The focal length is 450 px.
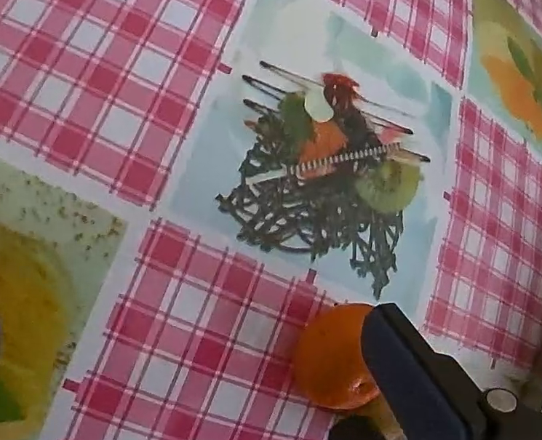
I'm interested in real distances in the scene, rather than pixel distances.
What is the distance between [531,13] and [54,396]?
1.288 feet

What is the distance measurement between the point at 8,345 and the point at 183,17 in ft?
0.440

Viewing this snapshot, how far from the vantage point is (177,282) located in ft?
0.469

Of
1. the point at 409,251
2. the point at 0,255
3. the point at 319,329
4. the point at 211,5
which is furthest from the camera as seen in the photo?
the point at 409,251

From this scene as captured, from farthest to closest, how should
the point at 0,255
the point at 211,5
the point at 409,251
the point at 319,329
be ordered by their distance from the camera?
the point at 409,251 → the point at 211,5 → the point at 319,329 → the point at 0,255

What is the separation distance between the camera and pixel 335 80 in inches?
7.24

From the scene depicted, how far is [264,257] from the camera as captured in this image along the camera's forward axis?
0.517 feet

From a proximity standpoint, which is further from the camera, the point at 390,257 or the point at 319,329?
the point at 390,257

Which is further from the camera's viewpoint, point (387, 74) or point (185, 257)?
point (387, 74)

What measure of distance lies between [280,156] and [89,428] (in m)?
0.117

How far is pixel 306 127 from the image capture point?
0.174m

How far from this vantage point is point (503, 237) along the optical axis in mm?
219

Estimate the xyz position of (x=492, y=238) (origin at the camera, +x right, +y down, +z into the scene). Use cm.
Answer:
(11.7, 1.2, 21.4)

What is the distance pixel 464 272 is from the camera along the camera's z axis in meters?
0.202

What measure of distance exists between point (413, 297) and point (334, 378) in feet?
0.220

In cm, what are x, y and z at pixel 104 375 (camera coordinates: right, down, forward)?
(-5.0, 5.0, 12.8)

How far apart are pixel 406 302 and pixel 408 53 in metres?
0.119

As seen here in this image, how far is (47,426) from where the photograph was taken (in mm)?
117

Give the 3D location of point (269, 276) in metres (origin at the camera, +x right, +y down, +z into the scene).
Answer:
(0.000, 0.020, 0.158)

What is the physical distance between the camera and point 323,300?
0.166 metres

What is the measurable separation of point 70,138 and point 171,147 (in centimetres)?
3.5

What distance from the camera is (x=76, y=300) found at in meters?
0.128

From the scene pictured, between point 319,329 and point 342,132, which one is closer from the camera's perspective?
point 319,329
